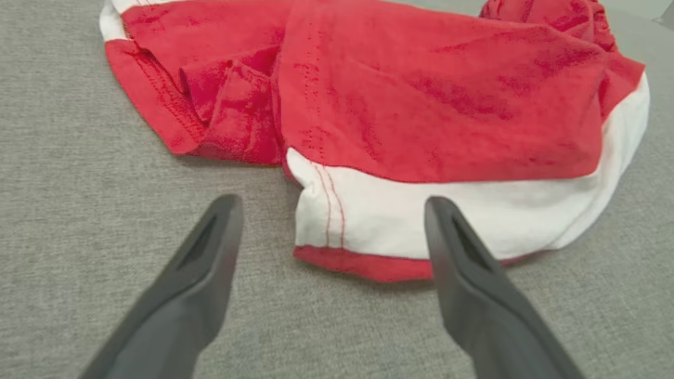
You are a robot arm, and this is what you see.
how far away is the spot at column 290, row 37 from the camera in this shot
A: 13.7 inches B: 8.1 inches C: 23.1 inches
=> B: 8.1 inches
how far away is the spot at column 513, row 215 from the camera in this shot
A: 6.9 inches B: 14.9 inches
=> A: 6.9 inches
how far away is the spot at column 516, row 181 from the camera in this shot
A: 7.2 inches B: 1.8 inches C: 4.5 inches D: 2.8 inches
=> A: 7.2 inches
